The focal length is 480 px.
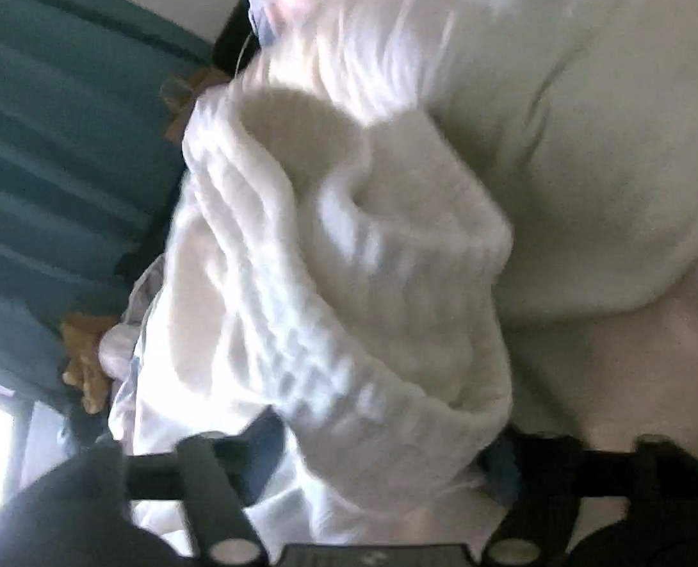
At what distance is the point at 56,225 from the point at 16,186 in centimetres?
22.4

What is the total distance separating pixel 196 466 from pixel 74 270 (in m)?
1.684

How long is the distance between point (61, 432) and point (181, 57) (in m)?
1.501

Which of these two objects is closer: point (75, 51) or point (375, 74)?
point (375, 74)

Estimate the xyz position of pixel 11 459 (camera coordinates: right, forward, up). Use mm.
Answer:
(-1333, 1421, -660)

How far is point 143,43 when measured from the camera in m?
1.595

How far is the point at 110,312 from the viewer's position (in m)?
1.531

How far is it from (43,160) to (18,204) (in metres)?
0.181

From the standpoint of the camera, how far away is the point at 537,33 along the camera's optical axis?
148mm

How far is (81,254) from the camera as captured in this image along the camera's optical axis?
1.493 m

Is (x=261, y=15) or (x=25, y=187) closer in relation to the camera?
(x=261, y=15)

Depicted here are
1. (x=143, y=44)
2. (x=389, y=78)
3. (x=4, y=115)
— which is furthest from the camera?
(x=143, y=44)

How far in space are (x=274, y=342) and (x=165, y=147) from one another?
1.764 m

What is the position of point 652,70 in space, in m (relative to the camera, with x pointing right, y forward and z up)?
(0.097, 0.121, 0.071)

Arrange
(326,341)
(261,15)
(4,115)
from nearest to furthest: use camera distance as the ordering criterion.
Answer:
(326,341), (261,15), (4,115)

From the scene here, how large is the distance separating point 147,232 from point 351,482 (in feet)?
5.248

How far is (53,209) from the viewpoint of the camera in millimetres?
1443

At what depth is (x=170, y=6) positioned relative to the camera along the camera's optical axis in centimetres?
152.8

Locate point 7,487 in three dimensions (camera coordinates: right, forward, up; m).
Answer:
(-1.361, 1.387, -0.773)

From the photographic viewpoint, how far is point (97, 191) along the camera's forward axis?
5.000ft

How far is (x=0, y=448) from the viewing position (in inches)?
58.17

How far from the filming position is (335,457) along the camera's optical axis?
10.4 centimetres

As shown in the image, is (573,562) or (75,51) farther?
(75,51)
